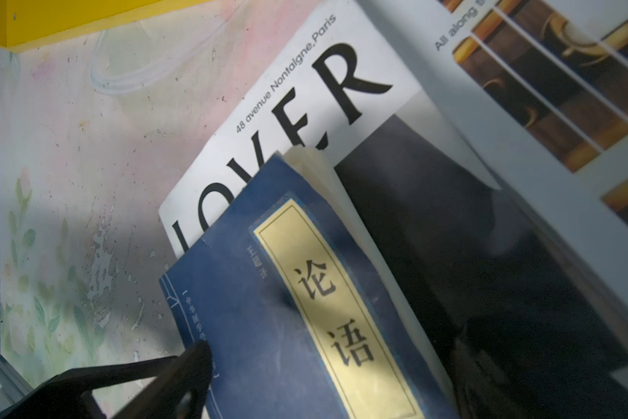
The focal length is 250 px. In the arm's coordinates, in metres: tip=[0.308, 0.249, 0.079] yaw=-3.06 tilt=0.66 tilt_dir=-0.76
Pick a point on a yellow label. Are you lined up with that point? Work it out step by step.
Yellow label: pixel (365, 372)
Where the gripper would land if it went straight down: (326, 348)
Error right in the picture ≈ 0.016 m
Error up in the picture ≈ -0.004 m
Picture right, in the arm's axes = (cos(yaw), sin(yaw)) = (cos(-3.06), sin(-3.06)) = (-0.997, -0.082)
Picture up, in the arm's axes = (-sin(yaw), cos(yaw)) = (0.082, -0.997)
Move = error right × picture right + error up × picture up = 0.016 × (-0.997, -0.082) + (-0.004) × (0.082, -0.997) = (-0.016, 0.003) m
Goal = tip + move = (0.308, 0.249) + (-0.016, 0.003) = (0.292, 0.252) m
Distance to move = √((-0.016)² + 0.003²) = 0.016 m
Lined up (within 0.02 m)? 0.016 < 0.02, so yes
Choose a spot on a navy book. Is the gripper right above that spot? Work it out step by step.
Navy book: pixel (274, 289)
Where the gripper would land if it went straight down: (326, 348)
Error right in the picture ≈ -0.024 m
Error up in the picture ≈ 0.018 m
Picture right, in the arm's axes = (cos(yaw), sin(yaw)) = (cos(-3.06), sin(-3.06)) = (-0.997, -0.082)
Picture up, in the arm's axes = (-sin(yaw), cos(yaw)) = (0.082, -0.997)
Move = error right × picture right + error up × picture up = -0.024 × (-0.997, -0.082) + 0.018 × (0.082, -0.997) = (0.025, -0.016) m
Goal = tip + move = (0.308, 0.249) + (0.025, -0.016) = (0.333, 0.233) m
Distance to move = √(0.025² + (-0.016)²) = 0.030 m
Lined up (within 0.02 m)? 0.030 ≥ 0.02, so no
